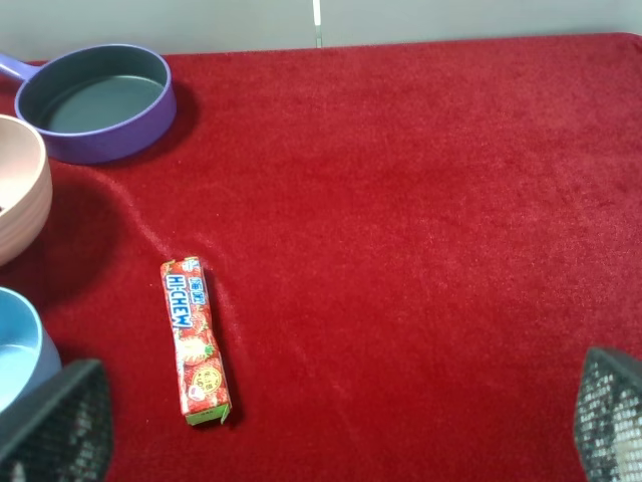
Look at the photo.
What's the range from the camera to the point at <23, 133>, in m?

0.500m

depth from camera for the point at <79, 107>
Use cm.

61.9cm

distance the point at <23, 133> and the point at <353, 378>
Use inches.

13.0in

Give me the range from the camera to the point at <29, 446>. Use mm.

91mm

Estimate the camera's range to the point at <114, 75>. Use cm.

64.9cm

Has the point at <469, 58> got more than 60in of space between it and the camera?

No

